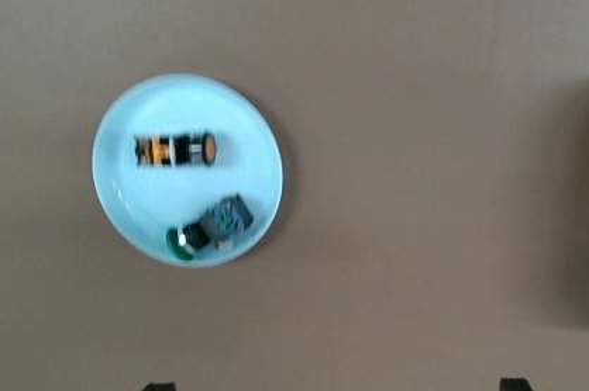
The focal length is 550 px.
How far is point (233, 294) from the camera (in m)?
0.571
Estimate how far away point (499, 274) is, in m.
0.554
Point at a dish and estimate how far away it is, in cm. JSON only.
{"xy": [117, 194], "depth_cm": 54.5}
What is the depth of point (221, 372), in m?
0.591
